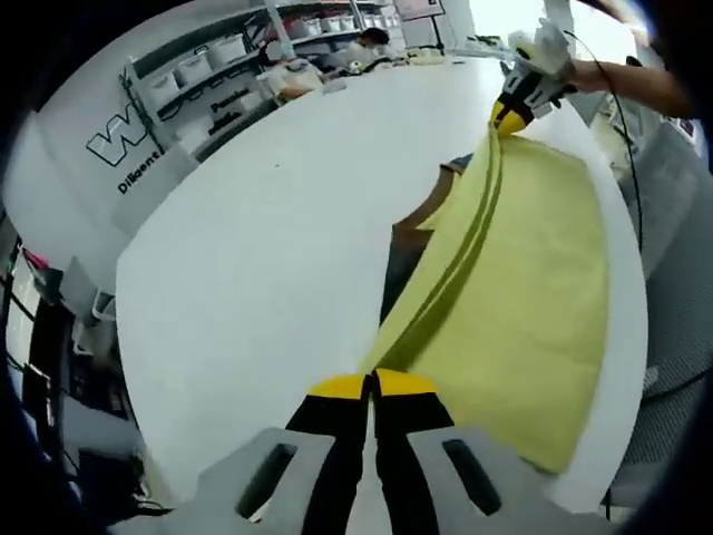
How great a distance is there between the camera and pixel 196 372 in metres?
0.184

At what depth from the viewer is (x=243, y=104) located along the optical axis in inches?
64.05

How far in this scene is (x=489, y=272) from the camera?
156 mm

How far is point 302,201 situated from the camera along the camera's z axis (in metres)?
0.300

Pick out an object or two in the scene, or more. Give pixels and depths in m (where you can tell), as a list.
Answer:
- yellow garment (524, 301): 0.133 m
- white table (267, 256): 0.253 m
- person (368, 45)

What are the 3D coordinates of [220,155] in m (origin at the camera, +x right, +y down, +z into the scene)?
(-0.501, -0.394, 0.659)

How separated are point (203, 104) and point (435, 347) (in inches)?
114.78

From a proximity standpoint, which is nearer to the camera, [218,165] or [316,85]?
[218,165]

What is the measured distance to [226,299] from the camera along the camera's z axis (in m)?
0.232

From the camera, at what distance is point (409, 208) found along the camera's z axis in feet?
0.786

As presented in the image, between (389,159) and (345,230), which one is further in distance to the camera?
(389,159)

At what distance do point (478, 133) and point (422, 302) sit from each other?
33.0cm

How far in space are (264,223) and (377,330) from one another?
0.705 feet

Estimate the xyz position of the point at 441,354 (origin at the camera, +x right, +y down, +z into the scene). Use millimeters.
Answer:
(50, 55, 135)

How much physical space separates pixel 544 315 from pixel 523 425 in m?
0.073

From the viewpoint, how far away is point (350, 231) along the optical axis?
24.2 centimetres

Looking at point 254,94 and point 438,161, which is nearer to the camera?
point 438,161

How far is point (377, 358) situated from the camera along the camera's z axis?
13.8 centimetres
